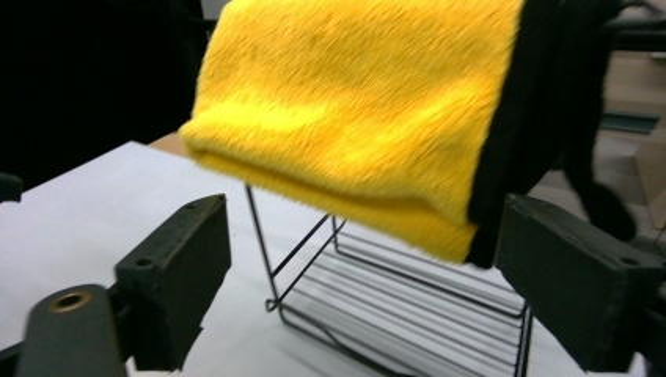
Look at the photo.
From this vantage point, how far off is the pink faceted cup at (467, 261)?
I can't tell, because I don't see any pink faceted cup.
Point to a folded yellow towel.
(354, 118)
